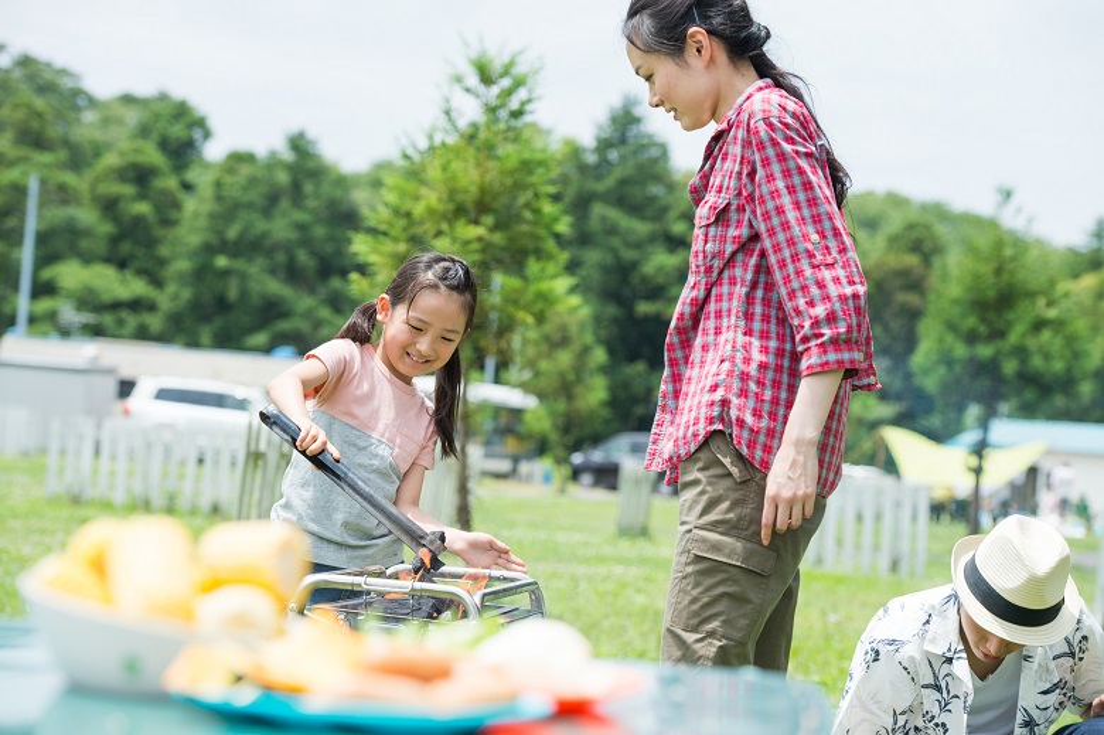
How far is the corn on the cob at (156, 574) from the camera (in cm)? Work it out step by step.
Opposite edges: (150, 515), (150, 616)
Real size: about 9.3 cm
Size in pixels = 616 - 515 = 101 px
Focal length: about 1230 px
Distance from the camera = focal length * real size / size in pixels = 1230 * 9.3 / 101 = 113.3 cm
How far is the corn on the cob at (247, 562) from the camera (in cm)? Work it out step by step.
Opposite edges: (198, 562), (311, 562)
Real size: about 10.6 cm
Size in pixels = 311 - 198 = 113 px
Distance from the camera = focal length * real size / size in pixels = 1230 * 10.6 / 113 = 115.4 cm
